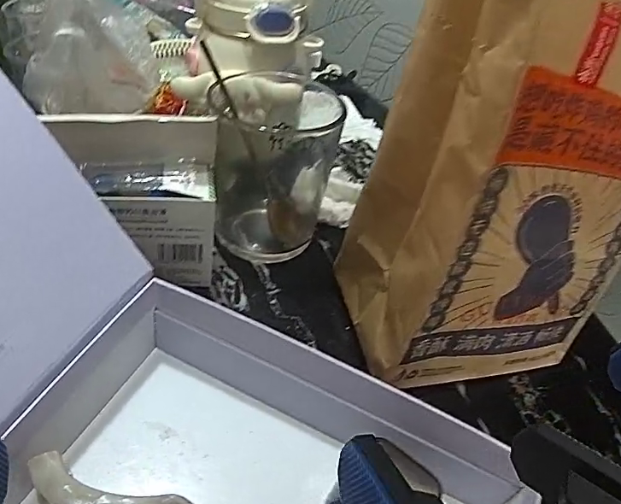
camera distance difference the spot at pixel column 468, row 376 vs the takeaway paper bag at pixel column 522, row 172 (centimetres): 10
nearest to cam (the spot at pixel column 564, row 483|the spot at pixel column 159, row 28): spot at pixel column 564, row 483
camera range to the spot at pixel column 135, row 438 (centimetres): 25
